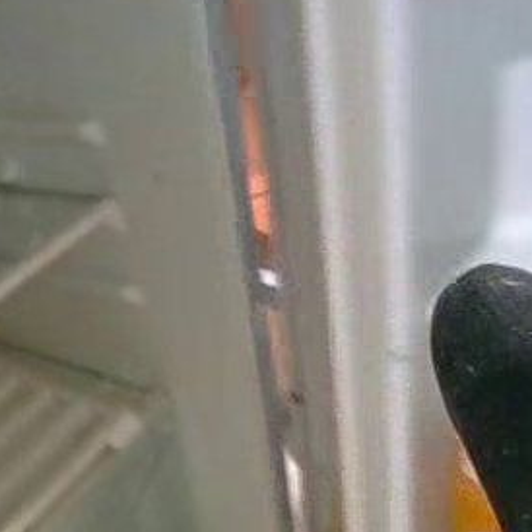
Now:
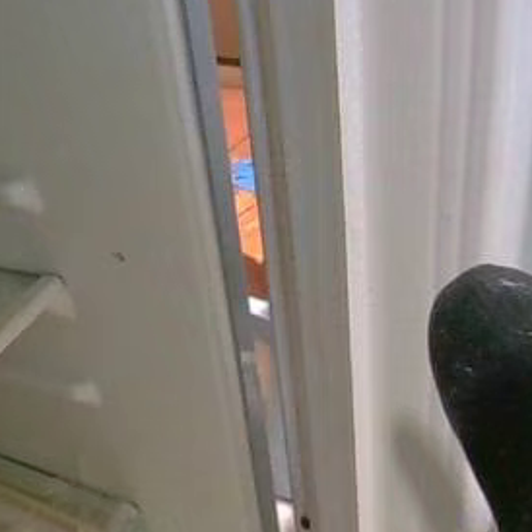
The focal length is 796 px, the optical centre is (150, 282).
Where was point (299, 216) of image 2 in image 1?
[285, 140]
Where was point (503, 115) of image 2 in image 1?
[384, 45]
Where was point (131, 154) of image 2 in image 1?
[169, 98]
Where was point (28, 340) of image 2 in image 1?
[89, 252]
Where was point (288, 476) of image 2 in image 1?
[282, 359]
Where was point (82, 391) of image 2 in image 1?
[129, 292]
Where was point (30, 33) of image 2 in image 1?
[103, 11]
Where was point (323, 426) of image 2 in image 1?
[306, 310]
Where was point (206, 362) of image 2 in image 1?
[221, 262]
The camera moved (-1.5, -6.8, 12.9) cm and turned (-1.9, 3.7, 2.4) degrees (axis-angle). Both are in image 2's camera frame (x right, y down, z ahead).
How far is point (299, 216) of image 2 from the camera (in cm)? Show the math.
In image 1: (285, 140)
Lens distortion: small
Without the rotation = (285, 140) rotated by (1.9, -3.7, -2.4) degrees = (227, 109)
Parallax in y = 109 − 216 = -107 px
Pixels from centre = 109 − 282 = -173 px
Depth = (focal length × move down − pixels from centre × move ahead) ÷ parallax = (796 × (-6.8) − (-173) × 12.9) ÷ (-107) = (-5412.8 − (-2231.7)) ÷ (-107) = -3181.1 ÷ (-107) = 29.7 cm
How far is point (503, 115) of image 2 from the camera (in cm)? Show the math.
In image 1: (384, 45)
Lens distortion: small
Without the rotation = (384, 45) rotated by (1.9, -3.7, -2.4) degrees = (321, 12)
Parallax in x = 321 − 503 = -182 px
Pixels from centre = 321 − 150 = 171 px
Depth = (focal length × move right − pixels from centre × move ahead) ÷ parallax = (796 × (-1.5) − 171 × 12.9) ÷ (-182) = (-1194 − 2205.9) ÷ (-182) = -3399.9 ÷ (-182) = 18.7 cm
